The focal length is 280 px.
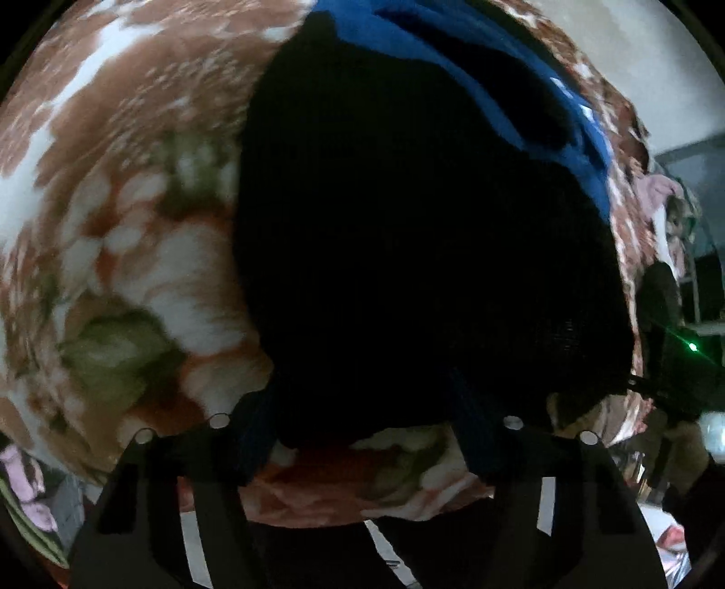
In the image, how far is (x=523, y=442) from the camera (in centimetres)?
6.1

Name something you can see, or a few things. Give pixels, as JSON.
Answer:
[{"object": "floral blanket", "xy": [118, 253]}]

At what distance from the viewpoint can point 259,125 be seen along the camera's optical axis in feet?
0.38

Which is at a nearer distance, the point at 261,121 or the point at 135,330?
the point at 135,330

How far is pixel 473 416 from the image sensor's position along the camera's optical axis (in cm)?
8.0

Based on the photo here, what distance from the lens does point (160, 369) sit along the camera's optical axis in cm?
8.8

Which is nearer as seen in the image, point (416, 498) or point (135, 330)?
point (135, 330)

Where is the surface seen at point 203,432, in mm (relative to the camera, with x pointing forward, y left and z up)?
(63, 48, -38)

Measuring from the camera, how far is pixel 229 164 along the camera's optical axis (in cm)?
11.4

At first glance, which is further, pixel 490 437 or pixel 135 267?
pixel 135 267

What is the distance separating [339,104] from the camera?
13.4cm

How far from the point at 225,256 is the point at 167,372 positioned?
56mm

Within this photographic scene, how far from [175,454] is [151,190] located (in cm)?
11.9

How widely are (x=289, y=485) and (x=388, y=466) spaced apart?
4.8cm

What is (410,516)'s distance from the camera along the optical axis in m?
0.12

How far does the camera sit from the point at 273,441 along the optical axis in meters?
0.10

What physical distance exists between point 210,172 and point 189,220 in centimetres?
2.7

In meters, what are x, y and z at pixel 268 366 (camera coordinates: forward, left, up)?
(0.106, 0.041, -0.028)
